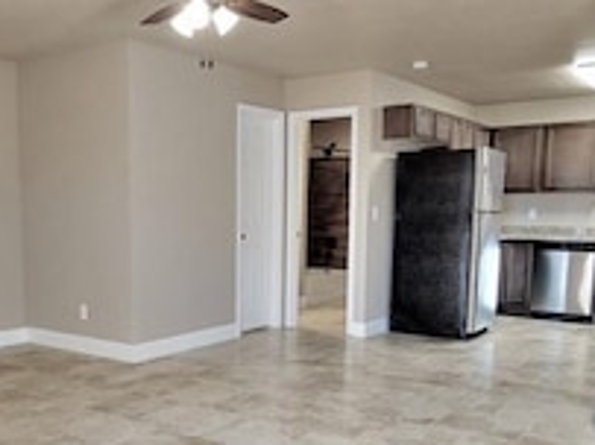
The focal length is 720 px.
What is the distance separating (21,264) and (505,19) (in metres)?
4.02

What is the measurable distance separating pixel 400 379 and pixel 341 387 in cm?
49

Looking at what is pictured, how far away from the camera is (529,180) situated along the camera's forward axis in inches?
316

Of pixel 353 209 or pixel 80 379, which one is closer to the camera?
pixel 80 379

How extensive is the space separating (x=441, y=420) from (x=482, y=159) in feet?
10.4

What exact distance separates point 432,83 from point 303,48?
6.34 ft

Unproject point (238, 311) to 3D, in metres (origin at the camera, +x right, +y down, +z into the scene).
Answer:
(-0.55, 0.82, 6.37)

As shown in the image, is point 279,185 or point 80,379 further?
point 279,185

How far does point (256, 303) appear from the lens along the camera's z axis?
6741 mm

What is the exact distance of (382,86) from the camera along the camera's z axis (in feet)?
21.3

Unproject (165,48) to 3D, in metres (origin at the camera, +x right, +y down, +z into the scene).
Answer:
(-0.99, -1.23, 5.35)

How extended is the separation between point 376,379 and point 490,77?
10.1 feet

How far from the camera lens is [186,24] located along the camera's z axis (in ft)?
11.7

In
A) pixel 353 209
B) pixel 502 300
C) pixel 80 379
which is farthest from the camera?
pixel 502 300

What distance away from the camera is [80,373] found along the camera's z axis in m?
4.81

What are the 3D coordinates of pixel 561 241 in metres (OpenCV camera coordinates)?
(2.55, 0.24, 7.48)

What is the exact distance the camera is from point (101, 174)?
5.29 m

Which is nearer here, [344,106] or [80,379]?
[80,379]

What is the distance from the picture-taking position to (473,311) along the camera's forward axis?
6.56 meters

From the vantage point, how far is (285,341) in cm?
616

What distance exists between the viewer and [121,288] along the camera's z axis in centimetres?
521

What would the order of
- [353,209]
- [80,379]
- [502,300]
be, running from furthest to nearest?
[502,300], [353,209], [80,379]

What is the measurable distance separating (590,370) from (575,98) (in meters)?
3.49
